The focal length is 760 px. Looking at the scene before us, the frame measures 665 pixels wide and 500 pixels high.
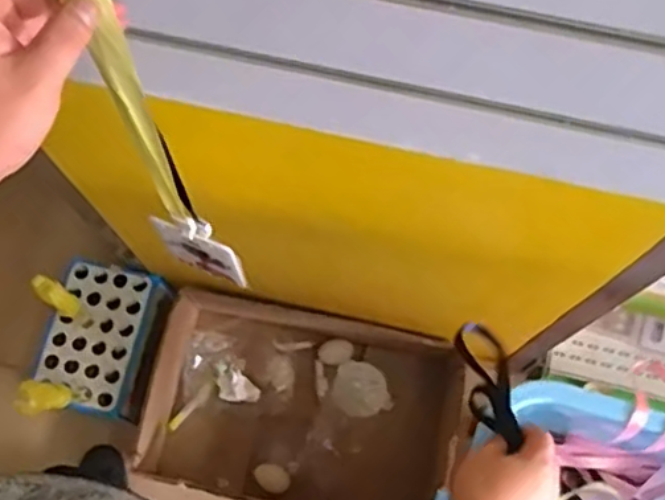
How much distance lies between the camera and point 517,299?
3.319 ft

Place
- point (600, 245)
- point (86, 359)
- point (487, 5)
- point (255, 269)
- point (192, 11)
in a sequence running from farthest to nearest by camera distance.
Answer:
point (86, 359) → point (255, 269) → point (600, 245) → point (192, 11) → point (487, 5)

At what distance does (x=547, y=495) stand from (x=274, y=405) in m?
0.82

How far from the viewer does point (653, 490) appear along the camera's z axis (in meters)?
0.78

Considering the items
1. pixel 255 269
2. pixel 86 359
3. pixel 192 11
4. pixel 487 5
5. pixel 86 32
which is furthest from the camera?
pixel 86 359

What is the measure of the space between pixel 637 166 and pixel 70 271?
103.7 cm

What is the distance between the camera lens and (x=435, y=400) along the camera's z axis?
1346mm

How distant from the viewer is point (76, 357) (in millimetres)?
1306

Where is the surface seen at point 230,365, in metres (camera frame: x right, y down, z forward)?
(-0.186, 0.212, 1.382)

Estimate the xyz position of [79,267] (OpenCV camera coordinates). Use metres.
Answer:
(-0.448, 0.032, 1.343)

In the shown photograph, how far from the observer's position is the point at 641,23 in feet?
1.39

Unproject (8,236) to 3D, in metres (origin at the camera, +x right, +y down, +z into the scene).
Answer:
(-0.600, -0.026, 1.402)

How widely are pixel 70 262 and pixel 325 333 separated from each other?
47.2 centimetres

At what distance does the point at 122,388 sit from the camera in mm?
1288

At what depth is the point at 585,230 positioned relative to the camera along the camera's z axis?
2.674ft

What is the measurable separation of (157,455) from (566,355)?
73.6 cm

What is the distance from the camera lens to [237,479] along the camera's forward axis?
1.33 metres

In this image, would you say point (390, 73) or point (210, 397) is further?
point (210, 397)

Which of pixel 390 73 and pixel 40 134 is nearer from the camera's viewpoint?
pixel 40 134

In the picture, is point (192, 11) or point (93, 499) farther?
point (192, 11)

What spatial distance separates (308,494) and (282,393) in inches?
7.17

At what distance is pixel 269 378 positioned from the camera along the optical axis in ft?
4.47

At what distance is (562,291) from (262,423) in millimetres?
634
